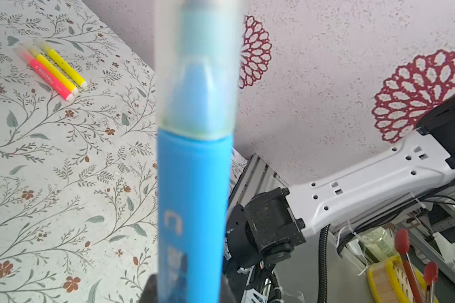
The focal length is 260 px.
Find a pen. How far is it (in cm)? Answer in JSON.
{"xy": [40, 42], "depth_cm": 54.5}
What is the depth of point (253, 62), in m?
0.650
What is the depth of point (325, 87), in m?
0.597
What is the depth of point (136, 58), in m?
0.710
